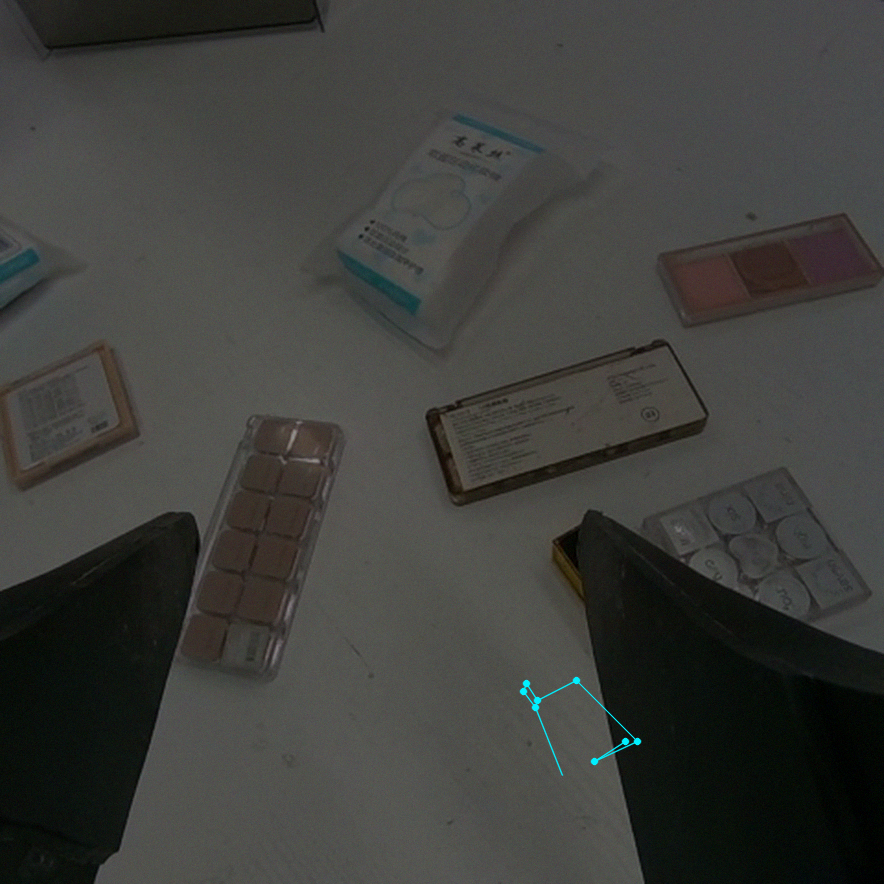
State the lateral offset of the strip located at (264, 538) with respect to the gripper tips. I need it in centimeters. left 6.7 centimetres
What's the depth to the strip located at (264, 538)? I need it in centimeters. 34.3 centimetres
